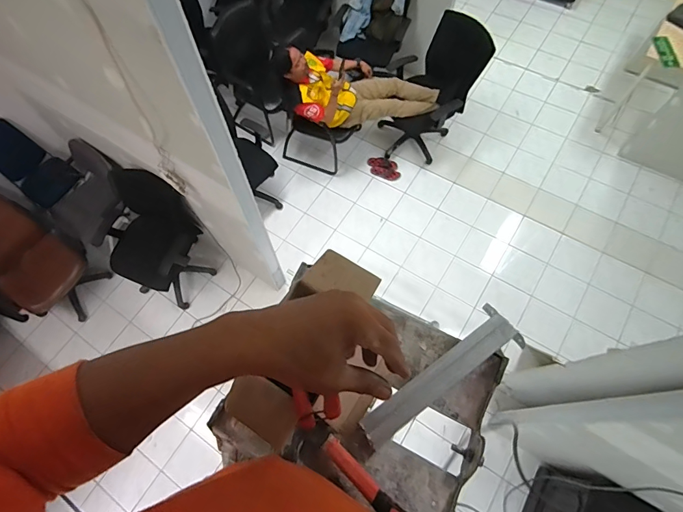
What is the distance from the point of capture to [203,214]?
7.609ft

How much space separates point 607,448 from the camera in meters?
1.77

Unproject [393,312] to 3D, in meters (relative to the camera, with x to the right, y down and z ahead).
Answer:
(0.067, 0.077, 0.530)

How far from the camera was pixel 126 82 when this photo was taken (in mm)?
1558

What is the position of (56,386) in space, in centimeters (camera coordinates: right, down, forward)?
(-21.1, 9.7, 27.2)

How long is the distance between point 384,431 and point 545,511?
2532mm

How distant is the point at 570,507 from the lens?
217.2cm

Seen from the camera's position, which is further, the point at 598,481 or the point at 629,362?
the point at 598,481

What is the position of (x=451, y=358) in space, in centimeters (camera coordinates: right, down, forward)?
(12.7, 12.1, 47.0)

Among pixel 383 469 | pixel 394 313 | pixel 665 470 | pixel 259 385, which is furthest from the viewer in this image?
pixel 665 470

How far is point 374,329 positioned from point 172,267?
8.305 feet

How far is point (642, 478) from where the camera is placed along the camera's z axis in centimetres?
170.2

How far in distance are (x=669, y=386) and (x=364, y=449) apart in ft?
4.52

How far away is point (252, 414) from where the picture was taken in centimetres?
39.9

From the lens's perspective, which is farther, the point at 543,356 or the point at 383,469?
the point at 543,356

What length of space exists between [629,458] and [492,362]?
1717 mm

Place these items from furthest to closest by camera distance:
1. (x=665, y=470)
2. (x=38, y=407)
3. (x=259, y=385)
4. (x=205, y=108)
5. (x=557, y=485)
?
(x=557, y=485) > (x=665, y=470) > (x=205, y=108) > (x=259, y=385) > (x=38, y=407)

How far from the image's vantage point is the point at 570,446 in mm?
1942

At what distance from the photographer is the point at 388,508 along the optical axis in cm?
39.9

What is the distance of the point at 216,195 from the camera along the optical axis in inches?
88.83

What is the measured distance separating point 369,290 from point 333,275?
0.148ft

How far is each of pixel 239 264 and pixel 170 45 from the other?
185.3 centimetres

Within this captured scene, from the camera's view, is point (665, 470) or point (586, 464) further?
point (586, 464)
